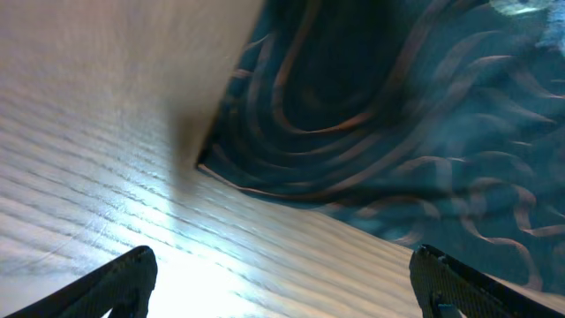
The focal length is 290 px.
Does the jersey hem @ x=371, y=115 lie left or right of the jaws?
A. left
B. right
B
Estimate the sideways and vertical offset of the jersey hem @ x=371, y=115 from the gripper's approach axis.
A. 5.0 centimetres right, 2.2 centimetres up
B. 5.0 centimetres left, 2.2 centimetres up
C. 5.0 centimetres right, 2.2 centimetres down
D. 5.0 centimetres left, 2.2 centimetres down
A
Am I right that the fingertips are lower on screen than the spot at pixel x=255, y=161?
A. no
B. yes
B
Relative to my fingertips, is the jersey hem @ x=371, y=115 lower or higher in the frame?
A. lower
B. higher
B
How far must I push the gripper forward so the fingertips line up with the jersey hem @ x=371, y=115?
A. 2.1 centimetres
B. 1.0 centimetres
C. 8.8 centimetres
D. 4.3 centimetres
C
